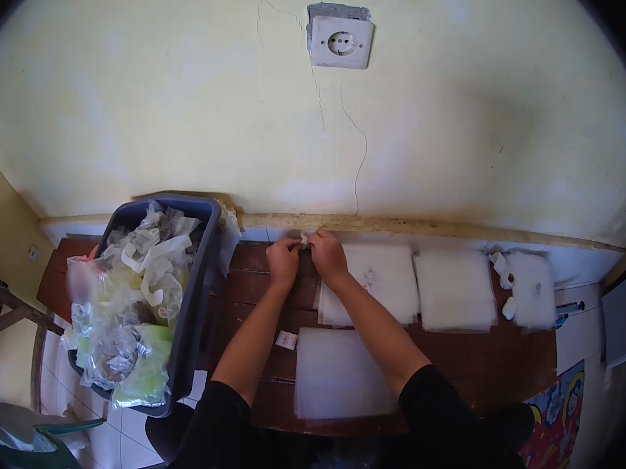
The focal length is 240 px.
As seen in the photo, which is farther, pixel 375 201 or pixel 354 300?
pixel 375 201

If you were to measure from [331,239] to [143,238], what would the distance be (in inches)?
16.71

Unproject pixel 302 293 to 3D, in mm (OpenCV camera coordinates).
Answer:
(-24, 133, 531)

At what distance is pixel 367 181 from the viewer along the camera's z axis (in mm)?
479

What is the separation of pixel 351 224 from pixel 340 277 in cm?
15.5

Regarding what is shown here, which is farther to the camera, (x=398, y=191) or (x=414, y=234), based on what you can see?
(x=414, y=234)

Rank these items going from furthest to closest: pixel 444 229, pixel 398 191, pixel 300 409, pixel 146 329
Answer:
pixel 444 229 > pixel 398 191 > pixel 300 409 > pixel 146 329

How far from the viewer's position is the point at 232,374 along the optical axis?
0.982ft

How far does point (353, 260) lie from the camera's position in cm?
53.9

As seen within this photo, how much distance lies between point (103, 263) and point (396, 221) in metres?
0.73

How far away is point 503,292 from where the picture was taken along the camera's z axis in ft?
1.58

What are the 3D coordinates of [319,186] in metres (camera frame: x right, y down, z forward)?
(0.014, -0.103, 0.508)

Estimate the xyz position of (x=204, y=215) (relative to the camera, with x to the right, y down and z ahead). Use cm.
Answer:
(-25.0, -4.6, 51.7)

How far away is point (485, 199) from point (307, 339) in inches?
20.17

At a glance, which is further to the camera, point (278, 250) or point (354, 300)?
point (278, 250)

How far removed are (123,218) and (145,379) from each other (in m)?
0.43

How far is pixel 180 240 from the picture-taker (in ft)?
1.48

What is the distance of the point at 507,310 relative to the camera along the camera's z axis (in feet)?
1.48

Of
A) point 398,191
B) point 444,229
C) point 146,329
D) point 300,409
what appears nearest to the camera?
point 146,329

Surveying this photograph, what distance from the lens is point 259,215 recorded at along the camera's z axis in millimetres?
585

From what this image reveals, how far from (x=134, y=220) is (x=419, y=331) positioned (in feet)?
2.46

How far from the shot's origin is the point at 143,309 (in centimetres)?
35.9

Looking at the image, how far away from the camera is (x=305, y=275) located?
0.56 meters
